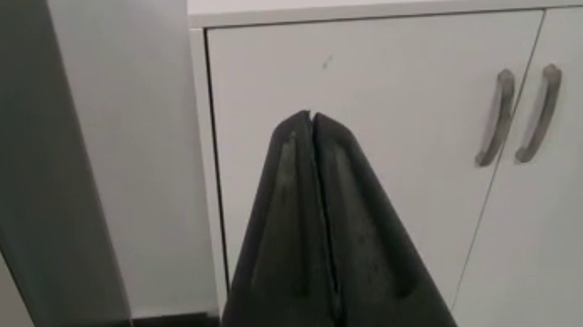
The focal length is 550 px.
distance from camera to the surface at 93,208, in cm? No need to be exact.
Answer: 67 cm
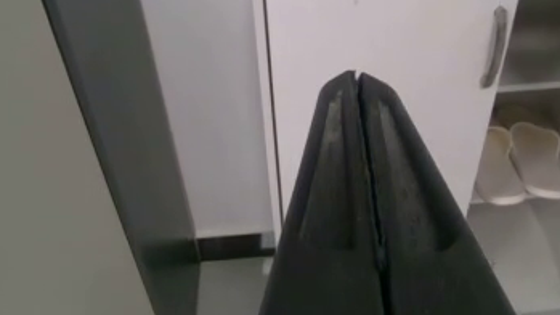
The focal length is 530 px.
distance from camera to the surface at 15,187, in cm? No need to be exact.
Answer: 53 cm
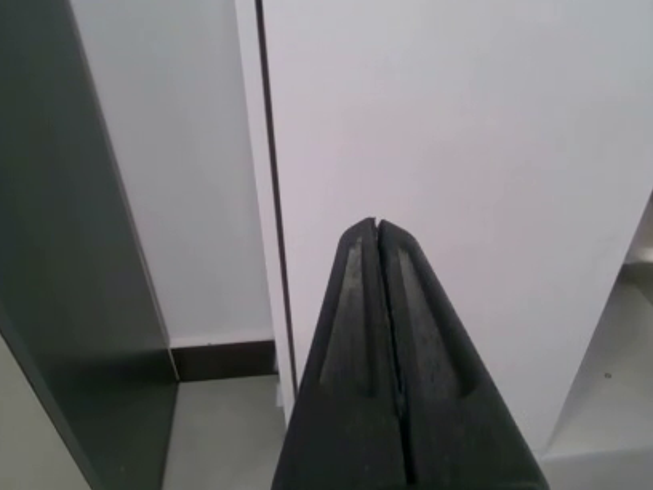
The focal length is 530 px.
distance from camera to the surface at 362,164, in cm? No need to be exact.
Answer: 26 cm
